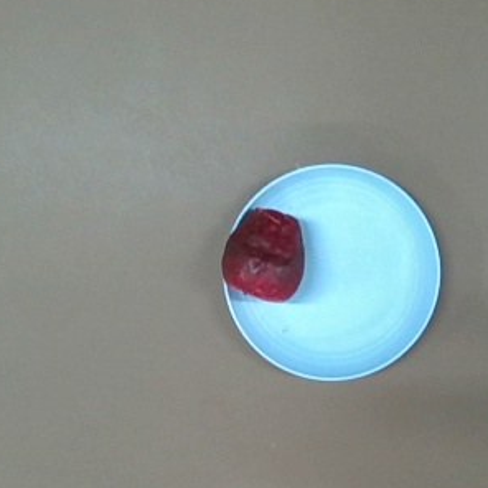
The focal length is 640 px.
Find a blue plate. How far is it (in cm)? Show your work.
Location: (370, 276)
Endpoints: (318, 380), (351, 166)
Apparent size = sqrt((351 - 318)**2 + (380 - 166)**2) = 217 px
Physical size ~ 19.8 cm
Distance from the camera = focal length * physical size / apparent size = 640 * 19.8 / 217 = 58.4 cm
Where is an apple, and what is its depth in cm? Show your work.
Location: (266, 253)
Endpoints: (253, 295), (280, 214)
Apparent size = sqrt((280 - 253)**2 + (295 - 214)**2) = 85 px
Physical size ~ 7.4 cm
Distance from the camera = focal length * physical size / apparent size = 640 * 7.4 / 85 = 55.7 cm
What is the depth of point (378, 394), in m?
0.622
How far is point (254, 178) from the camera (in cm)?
59.6
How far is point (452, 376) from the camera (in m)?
0.616
